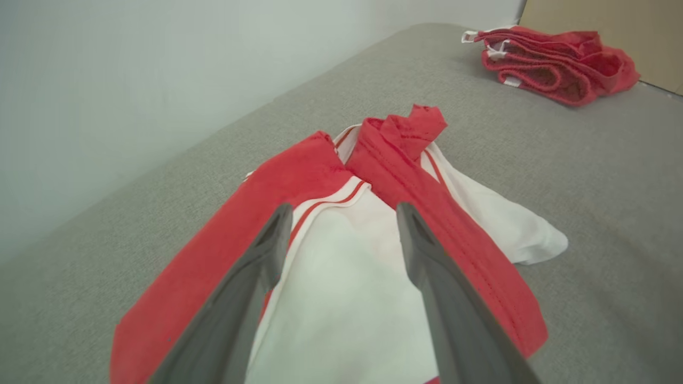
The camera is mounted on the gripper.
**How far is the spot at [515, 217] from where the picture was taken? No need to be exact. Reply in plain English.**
Close to 7 inches.

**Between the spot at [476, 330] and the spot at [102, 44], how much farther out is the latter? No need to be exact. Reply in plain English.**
About 10 inches.

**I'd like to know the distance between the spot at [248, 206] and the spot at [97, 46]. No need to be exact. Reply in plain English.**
14 inches

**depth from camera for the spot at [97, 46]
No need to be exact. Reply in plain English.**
Looks like 12 inches.

